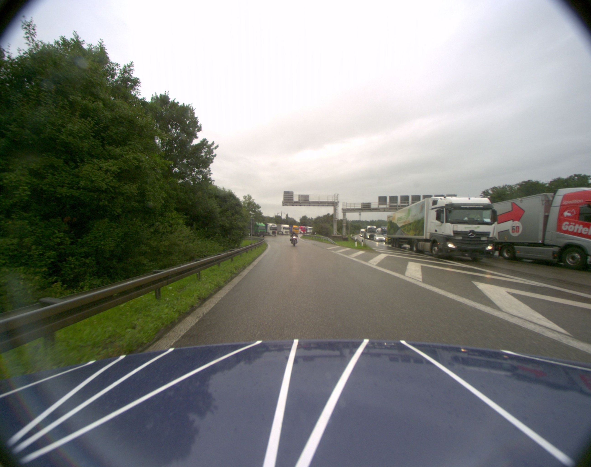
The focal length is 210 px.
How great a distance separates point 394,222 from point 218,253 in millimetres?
19116

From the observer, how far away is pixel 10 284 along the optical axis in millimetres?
4582

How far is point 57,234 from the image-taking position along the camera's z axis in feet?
21.2

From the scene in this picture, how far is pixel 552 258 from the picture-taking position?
10.7 m

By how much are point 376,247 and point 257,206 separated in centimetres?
4040

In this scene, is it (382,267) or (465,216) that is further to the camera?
(465,216)

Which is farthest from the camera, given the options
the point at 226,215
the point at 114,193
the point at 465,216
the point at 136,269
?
the point at 226,215

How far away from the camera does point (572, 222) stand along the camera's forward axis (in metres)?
9.75

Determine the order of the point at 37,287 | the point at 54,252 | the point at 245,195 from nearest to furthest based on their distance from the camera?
the point at 37,287 → the point at 54,252 → the point at 245,195

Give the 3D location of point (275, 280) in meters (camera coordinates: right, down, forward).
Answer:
(-0.76, 1.59, 7.44)

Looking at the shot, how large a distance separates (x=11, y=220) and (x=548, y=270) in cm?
1916

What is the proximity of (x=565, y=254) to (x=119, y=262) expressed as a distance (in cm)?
2135

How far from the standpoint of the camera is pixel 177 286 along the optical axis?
15.0 feet

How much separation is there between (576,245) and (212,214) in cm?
2368

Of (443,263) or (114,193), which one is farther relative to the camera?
(443,263)

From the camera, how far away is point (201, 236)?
18.2m

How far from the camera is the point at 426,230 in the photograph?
47.4 ft

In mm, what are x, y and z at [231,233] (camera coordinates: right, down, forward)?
(-7141, -277, 22711)

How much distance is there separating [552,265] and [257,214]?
4867 centimetres

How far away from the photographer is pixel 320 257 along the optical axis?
12.7m

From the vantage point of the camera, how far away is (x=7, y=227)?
5819 mm

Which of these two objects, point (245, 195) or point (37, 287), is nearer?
point (37, 287)

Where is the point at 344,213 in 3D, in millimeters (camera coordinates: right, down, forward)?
(9127, -4329, 39724)
